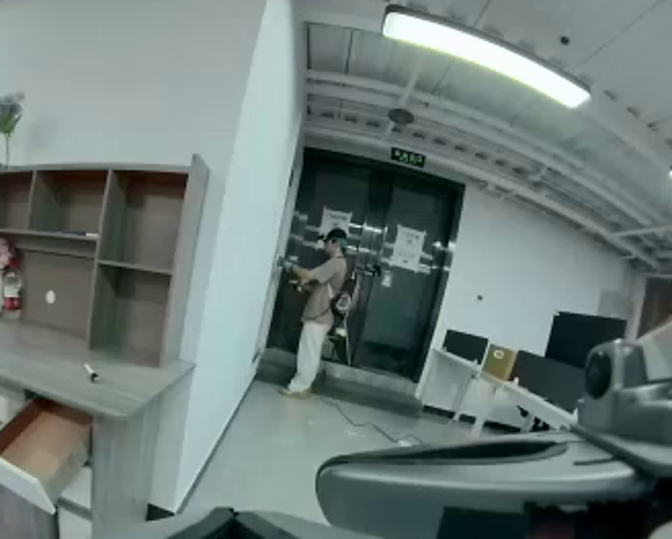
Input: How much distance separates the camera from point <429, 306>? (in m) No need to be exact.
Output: About 3.9 meters
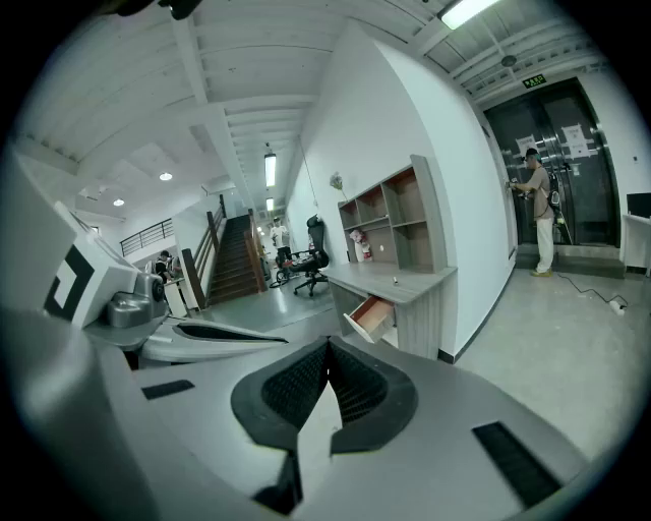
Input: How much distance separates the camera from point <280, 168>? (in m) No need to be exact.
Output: About 3.1 meters
